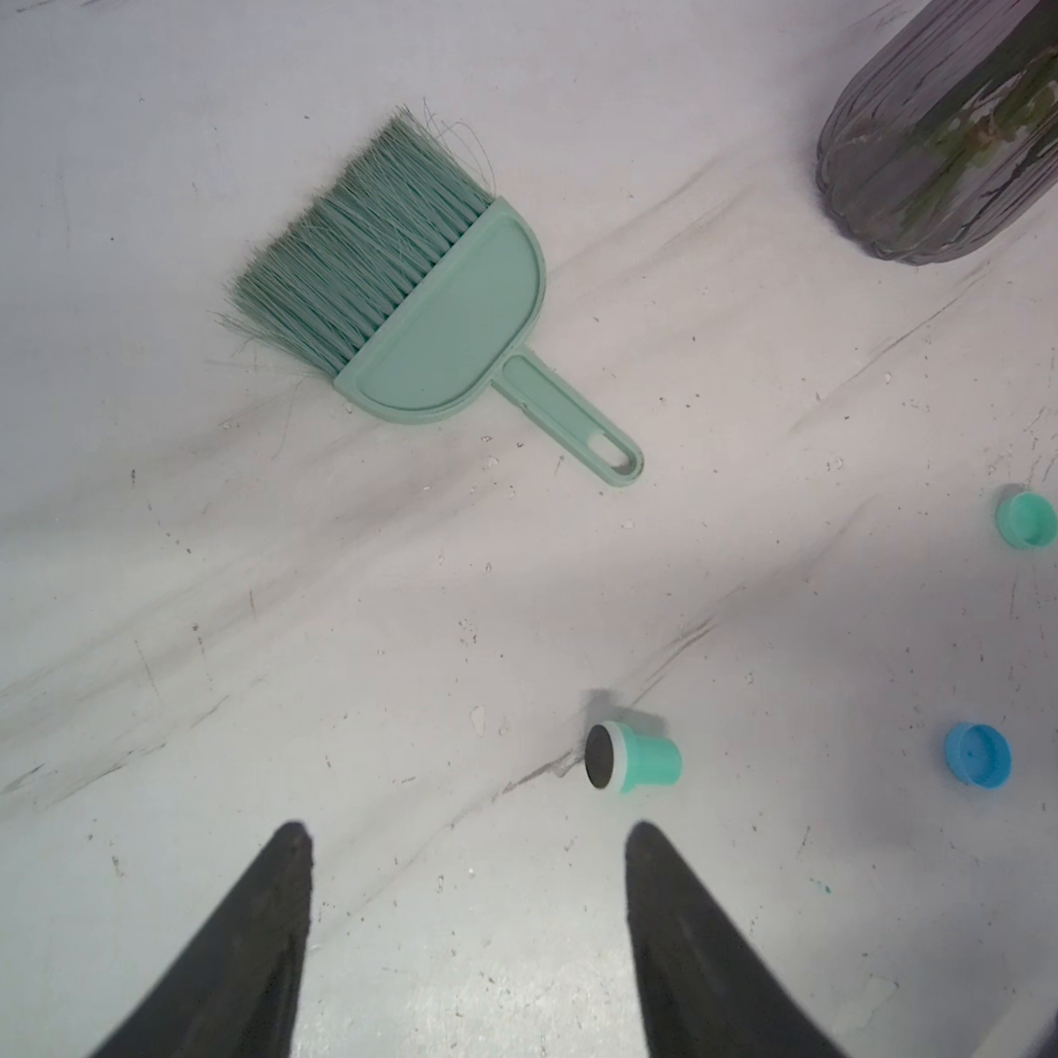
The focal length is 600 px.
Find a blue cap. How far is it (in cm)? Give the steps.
Location: (975, 751)
Edge pixels: (944, 749), (1012, 761)
Apparent size = sqrt((1012 - 944)^2 + (761 - 749)^2) = 69 px
True size ≈ 3.3 cm
Distance = focal length * true size / apparent size = 600 * 3.3 / 69 = 28.7 cm
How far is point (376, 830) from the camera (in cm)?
24.3
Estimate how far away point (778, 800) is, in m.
0.261
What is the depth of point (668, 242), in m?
0.306
